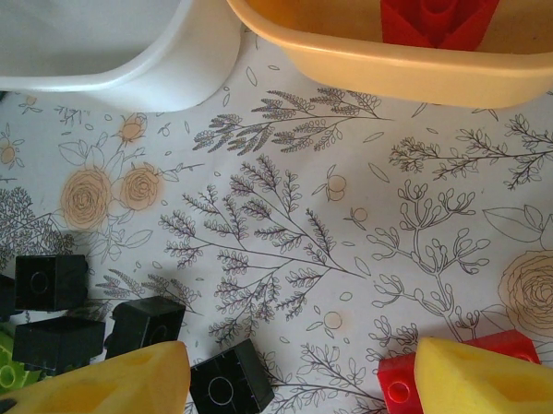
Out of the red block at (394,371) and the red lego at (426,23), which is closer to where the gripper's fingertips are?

the red block

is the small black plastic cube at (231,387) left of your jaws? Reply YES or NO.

YES

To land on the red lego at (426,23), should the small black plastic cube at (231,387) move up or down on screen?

up

